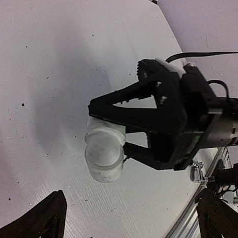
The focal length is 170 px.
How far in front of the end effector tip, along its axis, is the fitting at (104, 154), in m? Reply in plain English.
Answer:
Moving straight along its axis, the tool tip reaches the level of the fitting at (104, 154) after 0.046 m.
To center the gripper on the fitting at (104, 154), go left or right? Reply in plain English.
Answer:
The fitting at (104, 154) is positioned to the gripper's left.
